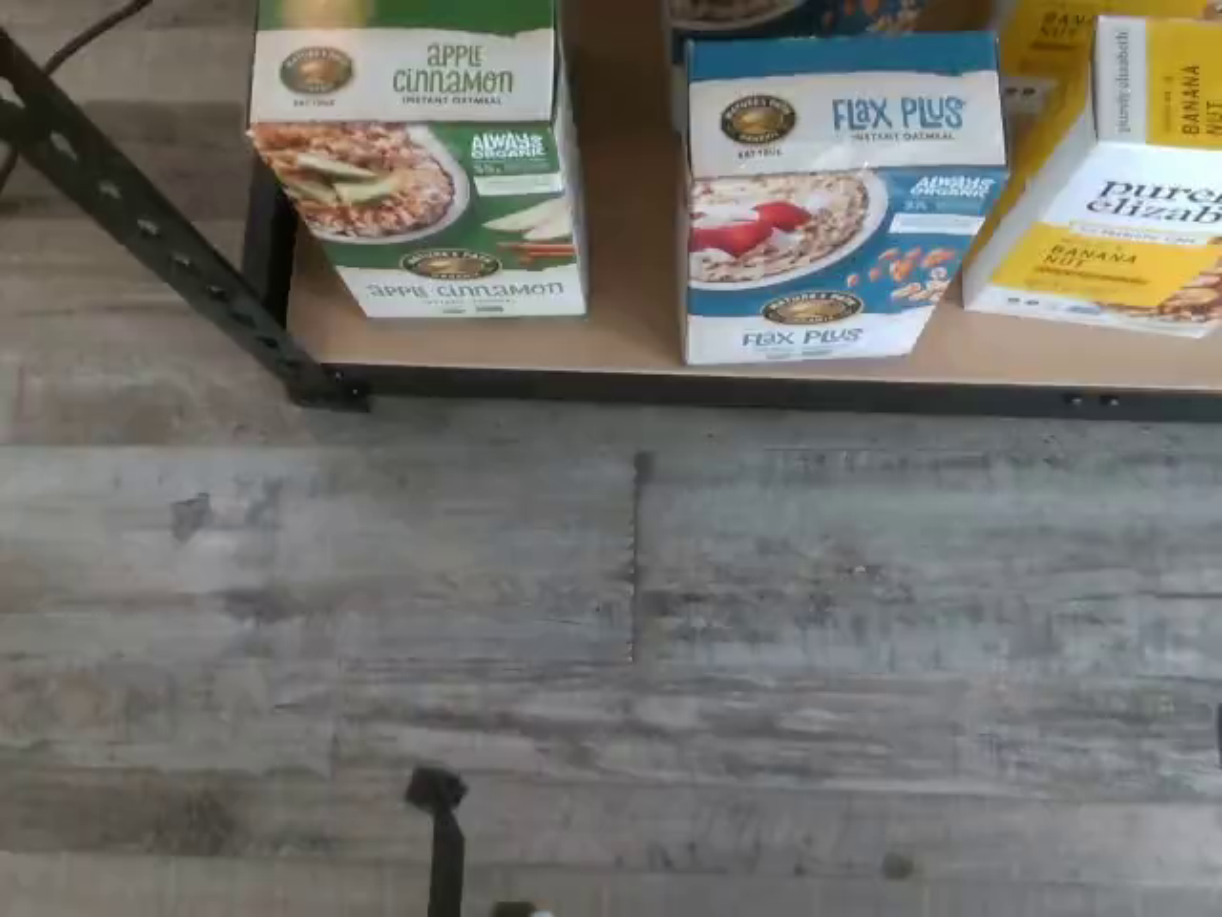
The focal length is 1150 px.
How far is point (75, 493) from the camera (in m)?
0.734
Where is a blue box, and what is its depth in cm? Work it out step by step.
Position in the image: (842, 191)
Edges: (682, 205), (998, 191)
Apparent size = √((998 − 682)² + (205 − 191)²) = 316 px
Physical size ≈ 12.6 cm
Depth = focal length × physical size ÷ apparent size = 1150 × 12.6 ÷ 316 = 45.9 cm
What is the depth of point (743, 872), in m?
0.668
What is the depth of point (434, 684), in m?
0.697
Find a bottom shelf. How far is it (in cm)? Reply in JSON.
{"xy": [631, 342], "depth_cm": 65.2}
